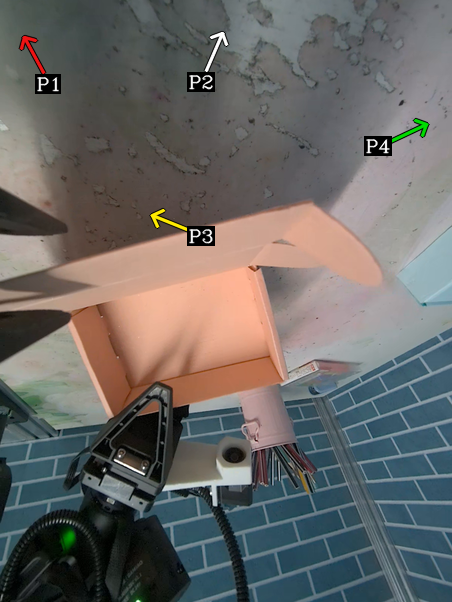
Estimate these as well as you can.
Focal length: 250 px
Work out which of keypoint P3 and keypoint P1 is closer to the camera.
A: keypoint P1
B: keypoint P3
A
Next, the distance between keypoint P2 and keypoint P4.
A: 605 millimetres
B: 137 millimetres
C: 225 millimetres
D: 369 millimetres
B
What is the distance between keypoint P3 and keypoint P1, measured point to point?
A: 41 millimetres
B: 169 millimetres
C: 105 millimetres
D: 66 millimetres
C
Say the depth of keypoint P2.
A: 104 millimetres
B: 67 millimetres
A
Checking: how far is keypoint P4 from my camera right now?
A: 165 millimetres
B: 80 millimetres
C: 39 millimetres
A
